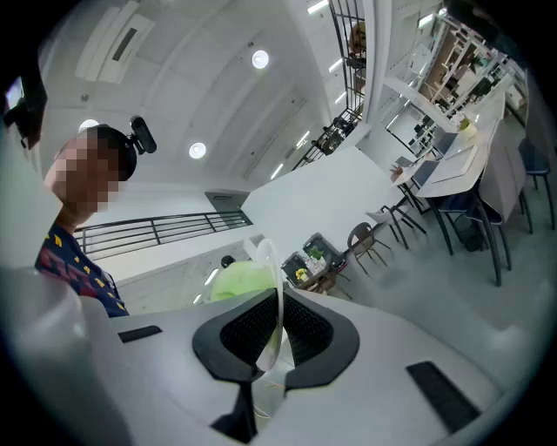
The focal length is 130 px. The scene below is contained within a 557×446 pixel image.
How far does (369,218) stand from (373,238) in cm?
156.0

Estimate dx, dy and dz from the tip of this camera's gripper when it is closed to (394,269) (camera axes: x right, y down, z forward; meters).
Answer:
(1.567, 0.529, 1.292)

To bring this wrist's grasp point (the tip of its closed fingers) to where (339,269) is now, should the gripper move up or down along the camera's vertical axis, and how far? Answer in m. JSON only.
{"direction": "down", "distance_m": 0.974}

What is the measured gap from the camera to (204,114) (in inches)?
129.68

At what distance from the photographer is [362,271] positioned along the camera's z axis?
2.099 meters

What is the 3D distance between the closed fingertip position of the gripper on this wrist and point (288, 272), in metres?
3.661

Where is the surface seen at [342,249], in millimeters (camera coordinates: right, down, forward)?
(1744, 636, 3415)

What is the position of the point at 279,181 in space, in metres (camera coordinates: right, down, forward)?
(0.011, -1.436, 4.071)

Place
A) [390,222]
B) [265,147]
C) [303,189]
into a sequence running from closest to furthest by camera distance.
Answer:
[390,222] < [303,189] < [265,147]

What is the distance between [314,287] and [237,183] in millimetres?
5968

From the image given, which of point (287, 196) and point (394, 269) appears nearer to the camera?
point (394, 269)

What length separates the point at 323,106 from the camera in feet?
16.677

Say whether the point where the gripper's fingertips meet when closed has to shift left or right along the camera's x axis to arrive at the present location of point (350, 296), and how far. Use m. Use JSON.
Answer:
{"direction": "right", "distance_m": 1.097}

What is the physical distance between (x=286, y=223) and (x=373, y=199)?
8.444 ft

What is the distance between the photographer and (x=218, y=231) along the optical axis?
11.912 ft

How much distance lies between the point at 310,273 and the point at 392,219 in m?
1.490

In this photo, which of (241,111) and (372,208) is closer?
(372,208)

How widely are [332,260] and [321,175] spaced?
2337 millimetres

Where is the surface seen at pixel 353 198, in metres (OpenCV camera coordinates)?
(1.971, -0.755, 3.182)

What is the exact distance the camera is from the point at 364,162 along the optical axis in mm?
2993

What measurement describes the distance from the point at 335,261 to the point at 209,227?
3.516 meters

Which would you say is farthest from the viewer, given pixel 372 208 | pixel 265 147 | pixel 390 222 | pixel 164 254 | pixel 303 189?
pixel 265 147

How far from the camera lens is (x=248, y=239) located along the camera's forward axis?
3.954 m

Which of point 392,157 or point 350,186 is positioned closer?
point 350,186

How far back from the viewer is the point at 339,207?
132.34 inches

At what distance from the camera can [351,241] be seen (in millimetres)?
2224

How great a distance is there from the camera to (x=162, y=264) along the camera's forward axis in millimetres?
2146
